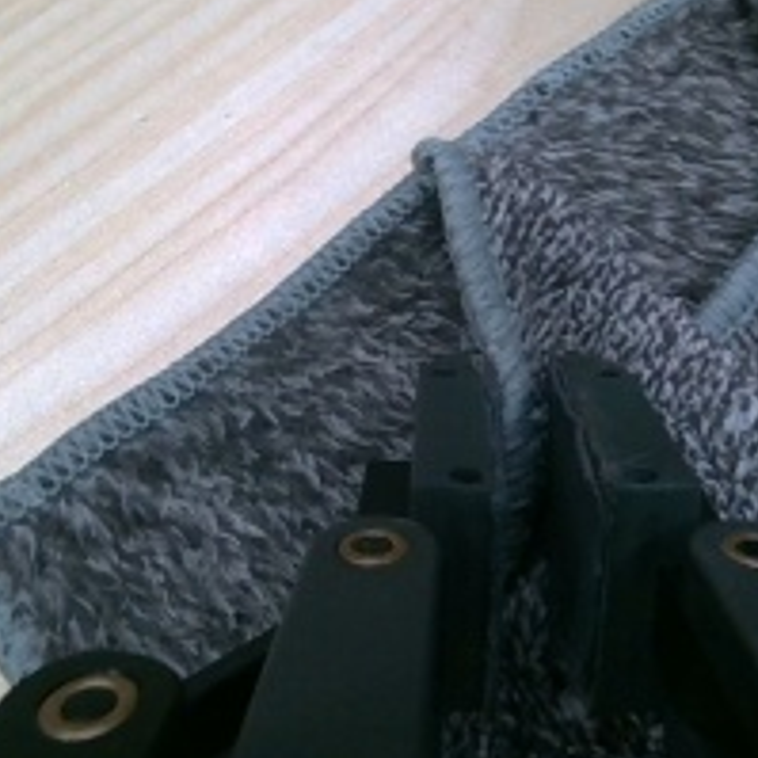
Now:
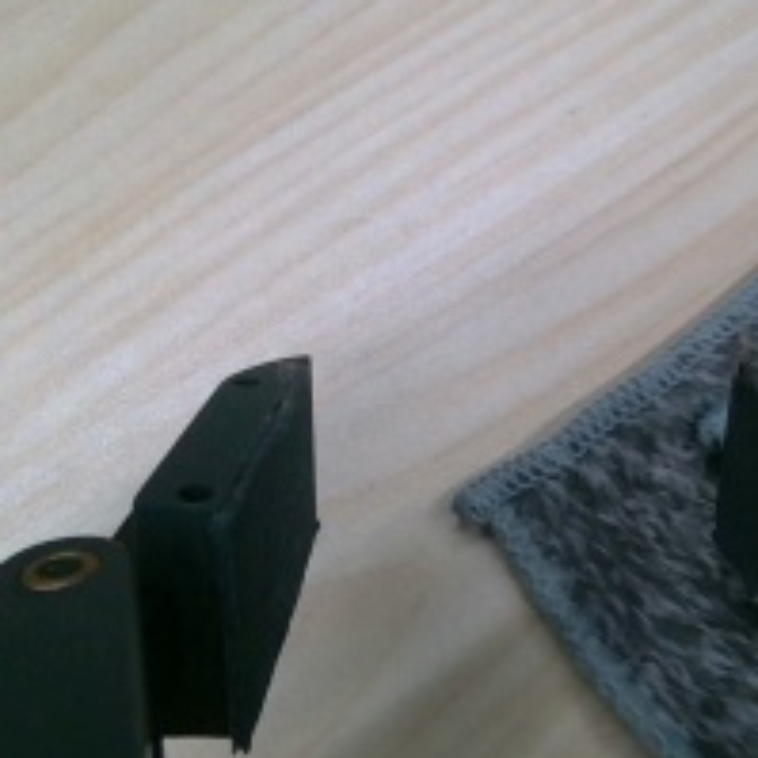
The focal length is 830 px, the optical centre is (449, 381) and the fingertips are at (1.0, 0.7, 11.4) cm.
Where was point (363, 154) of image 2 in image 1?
out of view
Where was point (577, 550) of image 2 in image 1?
[52, 606]
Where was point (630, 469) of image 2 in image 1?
[127, 504]
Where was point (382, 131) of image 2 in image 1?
out of view
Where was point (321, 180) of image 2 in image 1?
out of view
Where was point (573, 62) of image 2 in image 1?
[149, 61]
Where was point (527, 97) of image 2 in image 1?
[89, 107]
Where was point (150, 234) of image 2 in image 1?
out of view
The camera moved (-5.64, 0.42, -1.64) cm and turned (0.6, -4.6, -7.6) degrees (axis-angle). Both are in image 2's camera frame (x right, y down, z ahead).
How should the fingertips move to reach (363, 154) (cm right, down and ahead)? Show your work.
Match in image 1: out of view, so can't triangulate
Estimated depth ≈ 15.3 cm
Right of the camera = (x - centre x) · depth / focal length = (363 - 449) · 15.3 / 830 = -1.6 cm
Down from the camera = (y - centre y) · depth / focal length = (154 - 381) · 15.3 / 830 = -4.2 cm
From the fingertips = (right, down, depth) - fingertips = (-1.6, -4.2, 15.3) - (1.0, 0.7, 11.4) = (-2.6, -4.9, 3.9) cm
Between the fingers? no
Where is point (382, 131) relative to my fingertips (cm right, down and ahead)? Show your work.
Match in image 1: out of view, so can't triangulate
Estimated depth ≈ 15.5 cm
Right of the camera = (x - centre x) · depth / focal length = (382 - 449) · 15.5 / 830 = -1.3 cm
Down from the camera = (y - centre y) · depth / focal length = (131 - 381) · 15.5 / 830 = -4.7 cm
From the fingertips = (right, down, depth) - fingertips = (-1.3, -4.7, 15.5) - (1.0, 0.7, 11.4) = (-2.3, -5.4, 4.1) cm
Between the fingers? no
